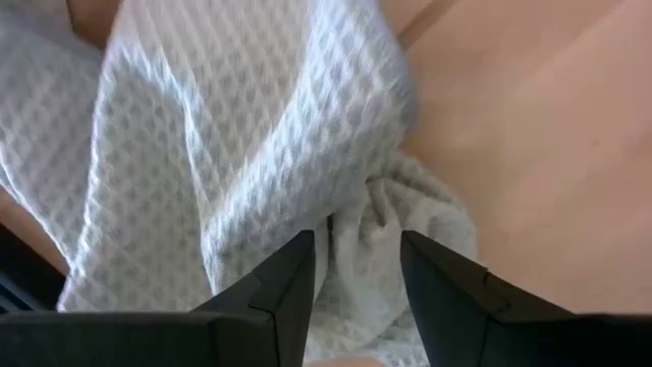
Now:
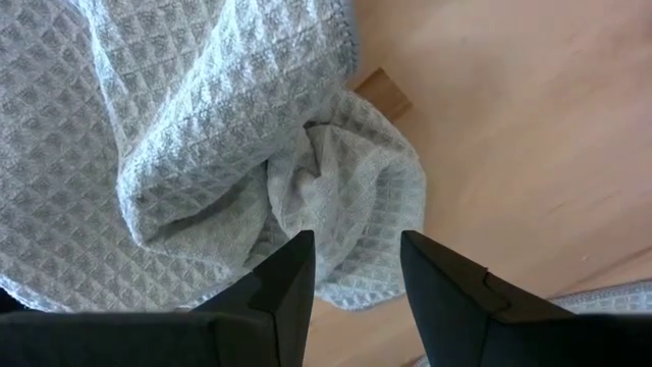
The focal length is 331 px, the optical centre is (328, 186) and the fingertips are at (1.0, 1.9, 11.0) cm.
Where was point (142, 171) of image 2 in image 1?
[229, 229]
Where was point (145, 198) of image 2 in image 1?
[229, 254]
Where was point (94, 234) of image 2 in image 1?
[169, 292]
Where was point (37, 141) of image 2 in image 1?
[132, 208]
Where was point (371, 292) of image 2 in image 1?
out of view
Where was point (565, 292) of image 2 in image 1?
out of view
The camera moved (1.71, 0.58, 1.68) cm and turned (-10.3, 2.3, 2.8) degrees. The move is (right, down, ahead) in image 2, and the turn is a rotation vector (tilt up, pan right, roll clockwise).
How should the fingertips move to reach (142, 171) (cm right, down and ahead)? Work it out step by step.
In image 1: (229, 229)
Lens distortion: small
With the camera's turn undone = (229, 229) rotated by (10.3, -2.3, -2.8) degrees = (216, 175)
Shift in x = 216 - 142 = 74 px
Pixels from centre = 216 - 328 = -112 px
Depth = (focal length * move right - pixels from centre * move ahead) / shift = (331 * 1.71 - (-112) * 1.68) / 74 = (566.01 - (-188.16)) / 74 = 754.17 / 74 = 10.2 cm
Right of the camera = (x - centre x) * depth / focal length = (142 - 328) * 10.2 / 331 = -5.7 cm
Down from the camera = (y - centre y) * depth / focal length = (171 - 186) * 10.2 / 331 = -0.5 cm
From the fingertips = (right, down, depth) - fingertips = (-5.7, -0.5, 10.2) - (1.0, 1.9, 11.0) = (-6.7, -2.4, -0.8) cm
Between the fingers? no
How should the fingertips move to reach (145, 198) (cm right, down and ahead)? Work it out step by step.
In image 1: (229, 254)
Lens distortion: small
With the camera's turn undone = (229, 254) rotated by (10.3, -2.3, -2.8) degrees = (219, 199)
Shift in x = 219 - 145 = 74 px
Pixels from centre = 219 - 328 = -109 px
Depth = (focal length * move right - pixels from centre * move ahead) / shift = (331 * 1.71 - (-109) * 1.68) / 74 = (566.01 - (-183.12)) / 74 = 749.13 / 74 = 10.1 cm
Right of the camera = (x - centre x) * depth / focal length = (145 - 328) * 10.1 / 331 = -5.6 cm
Down from the camera = (y - centre y) * depth / focal length = (198 - 186) * 10.1 / 331 = 0.4 cm
From the fingertips = (right, down, depth) - fingertips = (-5.6, 0.4, 10.1) - (1.0, 1.9, 11.0) = (-6.6, -1.5, -0.9) cm
Between the fingers? no
